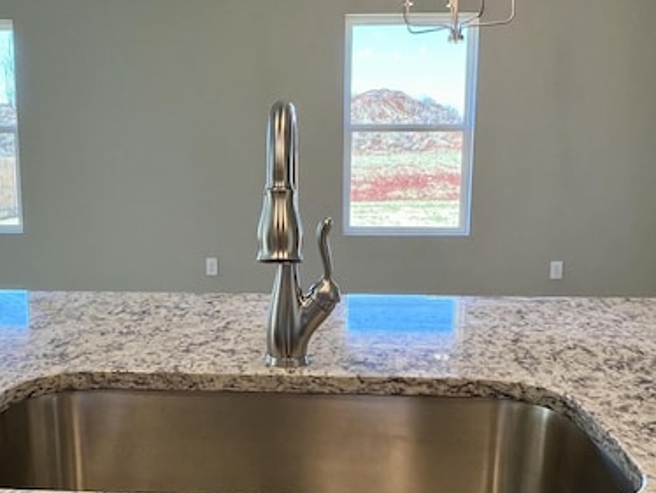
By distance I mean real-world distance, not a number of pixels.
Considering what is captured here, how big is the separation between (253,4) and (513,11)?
1.58 metres

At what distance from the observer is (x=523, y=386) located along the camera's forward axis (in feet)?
3.44

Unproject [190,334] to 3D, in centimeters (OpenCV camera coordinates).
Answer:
(-24, 15, 128)

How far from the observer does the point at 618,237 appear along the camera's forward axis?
195 inches

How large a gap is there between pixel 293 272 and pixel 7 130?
4434mm

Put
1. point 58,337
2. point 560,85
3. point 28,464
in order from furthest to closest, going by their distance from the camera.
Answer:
point 560,85
point 58,337
point 28,464

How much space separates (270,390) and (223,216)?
12.9 feet

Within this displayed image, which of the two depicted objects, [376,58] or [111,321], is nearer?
[111,321]

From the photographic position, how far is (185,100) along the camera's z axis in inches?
189

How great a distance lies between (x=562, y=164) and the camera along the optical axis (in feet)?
16.0

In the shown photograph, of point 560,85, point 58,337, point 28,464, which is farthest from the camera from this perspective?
point 560,85

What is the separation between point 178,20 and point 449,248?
2316 millimetres

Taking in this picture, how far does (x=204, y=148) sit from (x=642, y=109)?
109 inches

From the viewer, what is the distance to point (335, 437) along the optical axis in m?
1.07

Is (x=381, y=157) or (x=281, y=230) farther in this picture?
(x=381, y=157)

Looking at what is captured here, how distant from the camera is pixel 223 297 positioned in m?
1.58

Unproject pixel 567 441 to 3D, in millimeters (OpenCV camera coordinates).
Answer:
(310, 255, 984)

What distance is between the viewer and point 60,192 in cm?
488

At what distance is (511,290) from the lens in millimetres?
4990

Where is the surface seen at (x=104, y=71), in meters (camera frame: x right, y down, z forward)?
(-1.47, -1.15, 4.78)

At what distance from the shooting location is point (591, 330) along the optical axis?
1355mm

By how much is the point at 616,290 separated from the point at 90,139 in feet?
11.8
